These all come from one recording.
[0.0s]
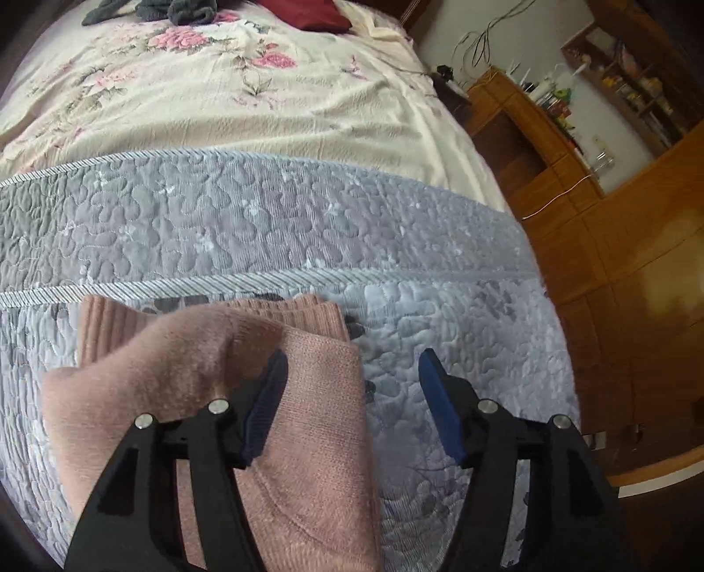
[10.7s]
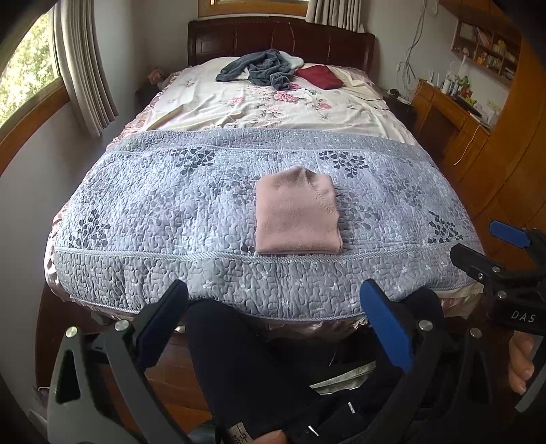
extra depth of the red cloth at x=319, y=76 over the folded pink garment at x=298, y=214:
771 millimetres.
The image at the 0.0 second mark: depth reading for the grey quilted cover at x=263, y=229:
240 millimetres.
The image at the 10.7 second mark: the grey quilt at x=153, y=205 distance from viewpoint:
574 millimetres.
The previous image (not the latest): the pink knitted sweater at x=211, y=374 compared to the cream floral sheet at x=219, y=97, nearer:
The pink knitted sweater.
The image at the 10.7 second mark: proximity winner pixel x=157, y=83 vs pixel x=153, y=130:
Pixel x=153, y=130.
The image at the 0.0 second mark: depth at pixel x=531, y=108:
1121 millimetres.
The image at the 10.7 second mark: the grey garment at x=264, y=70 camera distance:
1229 millimetres.
